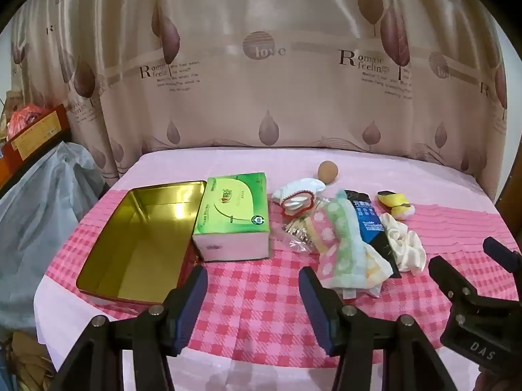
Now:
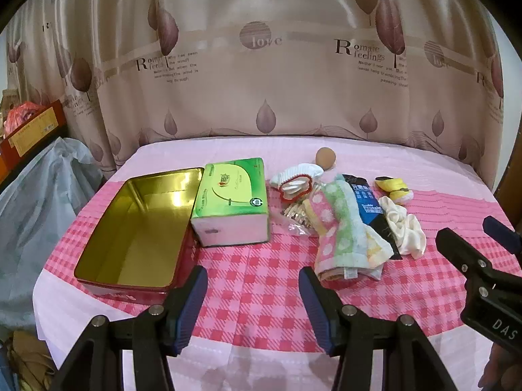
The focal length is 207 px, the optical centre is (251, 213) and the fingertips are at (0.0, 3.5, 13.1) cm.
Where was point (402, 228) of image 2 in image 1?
[402, 246]
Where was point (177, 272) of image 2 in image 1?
[179, 284]
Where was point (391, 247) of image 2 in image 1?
[391, 266]
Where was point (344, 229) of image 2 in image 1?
[344, 249]
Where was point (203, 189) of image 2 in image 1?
[205, 205]
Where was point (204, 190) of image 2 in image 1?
[206, 206]
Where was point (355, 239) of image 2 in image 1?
[354, 260]
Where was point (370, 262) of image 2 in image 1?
[369, 282]
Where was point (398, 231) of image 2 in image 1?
[398, 249]
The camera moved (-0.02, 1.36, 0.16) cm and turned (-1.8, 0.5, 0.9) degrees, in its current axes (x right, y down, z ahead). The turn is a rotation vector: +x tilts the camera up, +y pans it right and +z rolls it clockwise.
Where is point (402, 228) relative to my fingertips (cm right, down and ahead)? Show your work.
In image 1: (402, 246)
Lens distortion: too large to triangulate
Estimated depth ~ 22.4 cm
Right of the camera ~ 20.2 cm
Down from the camera ~ 2.1 cm
From the fingertips = (right, down, depth) - fingertips = (20.2, 2.1, 22.4) - (0.0, 3.5, 13.1) = (20.2, -1.4, 9.3) cm
Between the fingers? no
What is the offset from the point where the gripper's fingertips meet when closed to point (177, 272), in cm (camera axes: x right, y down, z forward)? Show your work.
In image 1: (179, 284)
Lens distortion: too large to triangulate
Estimated depth ~ 20.3 cm
Right of the camera ~ -7.9 cm
Down from the camera ~ 6.3 cm
From the fingertips = (right, down, depth) - fingertips = (-7.9, 6.3, 20.3) - (0.0, 3.5, 13.1) = (-7.9, 2.8, 7.2) cm
Between the fingers? no
